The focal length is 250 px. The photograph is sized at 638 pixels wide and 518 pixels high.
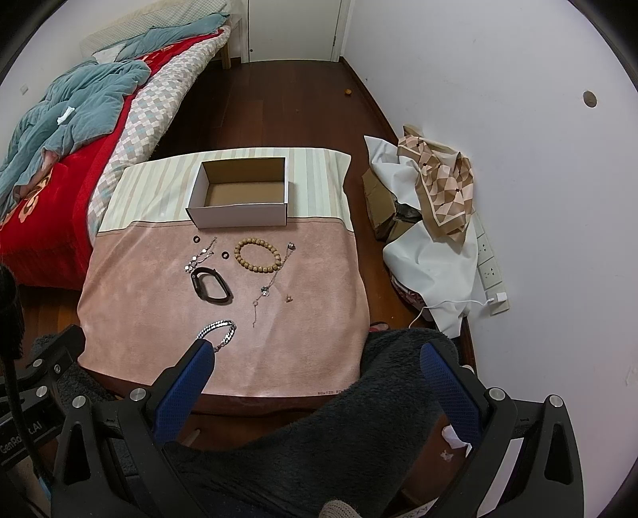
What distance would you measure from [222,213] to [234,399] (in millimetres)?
316

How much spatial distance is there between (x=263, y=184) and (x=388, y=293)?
24.89 inches

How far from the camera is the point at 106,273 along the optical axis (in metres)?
0.38

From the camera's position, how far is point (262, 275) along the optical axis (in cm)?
42.2

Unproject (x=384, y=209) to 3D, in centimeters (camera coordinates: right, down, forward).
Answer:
(24.8, -22.6, 86.3)

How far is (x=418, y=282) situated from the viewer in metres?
0.76

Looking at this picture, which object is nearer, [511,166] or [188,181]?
[188,181]

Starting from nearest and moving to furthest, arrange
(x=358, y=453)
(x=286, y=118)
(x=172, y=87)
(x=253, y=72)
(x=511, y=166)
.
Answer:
(x=358, y=453), (x=511, y=166), (x=172, y=87), (x=286, y=118), (x=253, y=72)

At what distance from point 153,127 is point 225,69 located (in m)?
1.74

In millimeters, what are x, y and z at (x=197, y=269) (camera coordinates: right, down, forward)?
(-214, -2, 406)

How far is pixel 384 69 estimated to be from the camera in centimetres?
111.0

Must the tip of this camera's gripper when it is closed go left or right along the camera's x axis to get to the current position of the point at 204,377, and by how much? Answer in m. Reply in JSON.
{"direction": "left", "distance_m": 0.052}

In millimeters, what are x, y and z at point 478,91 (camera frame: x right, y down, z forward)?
(555, -618, 532)

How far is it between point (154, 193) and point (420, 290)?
0.80 m

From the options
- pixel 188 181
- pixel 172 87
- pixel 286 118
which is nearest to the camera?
pixel 188 181

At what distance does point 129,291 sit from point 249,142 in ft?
3.52

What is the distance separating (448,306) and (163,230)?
815 mm

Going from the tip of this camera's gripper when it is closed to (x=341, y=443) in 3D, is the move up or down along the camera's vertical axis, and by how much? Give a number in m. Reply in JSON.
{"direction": "down", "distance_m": 0.185}

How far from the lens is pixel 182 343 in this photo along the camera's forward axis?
1.177 feet

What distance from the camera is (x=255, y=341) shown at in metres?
0.38

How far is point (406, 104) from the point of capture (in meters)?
1.00

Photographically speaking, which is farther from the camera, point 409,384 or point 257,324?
point 257,324

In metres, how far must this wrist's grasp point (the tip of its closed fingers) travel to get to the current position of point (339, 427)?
0.22

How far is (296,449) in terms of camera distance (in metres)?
0.27

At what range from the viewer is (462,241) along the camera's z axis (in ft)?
2.39

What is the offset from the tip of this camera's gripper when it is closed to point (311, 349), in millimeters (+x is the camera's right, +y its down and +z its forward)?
(-11, 90, 254)

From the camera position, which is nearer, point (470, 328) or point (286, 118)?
point (470, 328)
